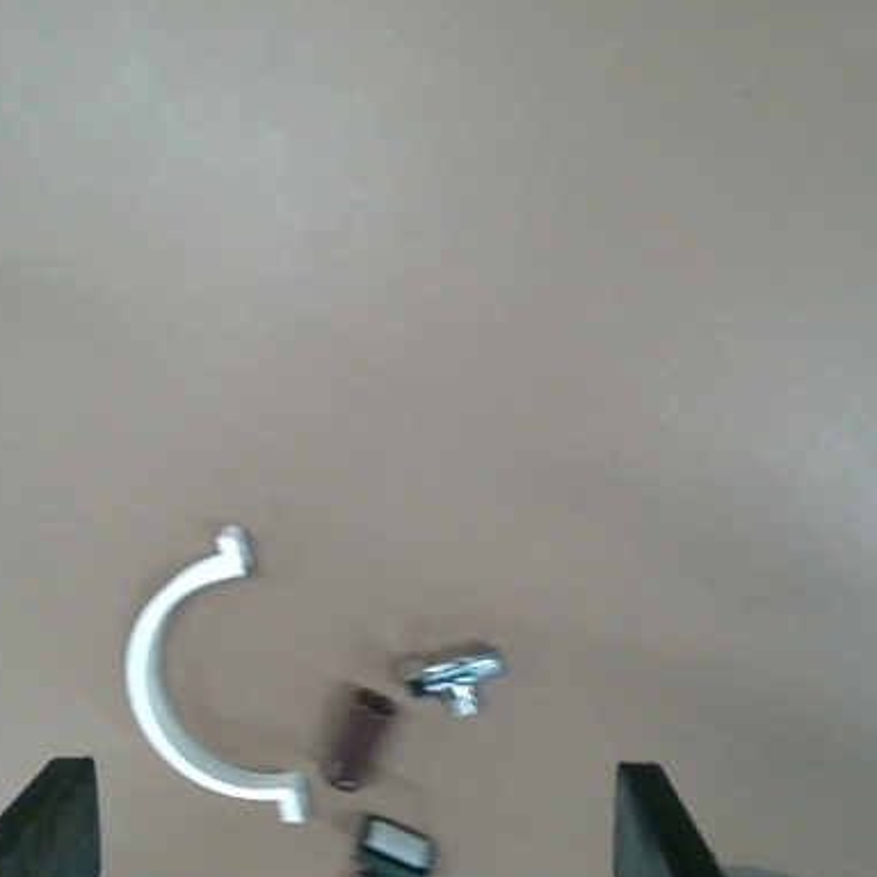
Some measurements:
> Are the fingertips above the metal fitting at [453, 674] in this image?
no
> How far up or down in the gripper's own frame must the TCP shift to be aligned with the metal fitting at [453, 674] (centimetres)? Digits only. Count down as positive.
9.6
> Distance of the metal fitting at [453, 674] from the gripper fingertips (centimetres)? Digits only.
40.1
